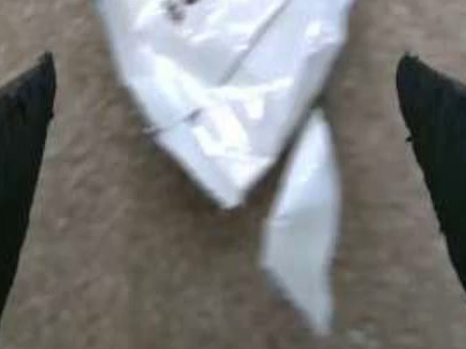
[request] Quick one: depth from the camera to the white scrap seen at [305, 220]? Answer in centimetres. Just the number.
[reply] 11
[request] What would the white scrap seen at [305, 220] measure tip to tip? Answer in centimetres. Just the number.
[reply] 4
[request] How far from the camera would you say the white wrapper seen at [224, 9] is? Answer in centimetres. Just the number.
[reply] 14
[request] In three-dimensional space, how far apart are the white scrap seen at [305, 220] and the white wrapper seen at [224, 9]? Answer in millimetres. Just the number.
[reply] 46
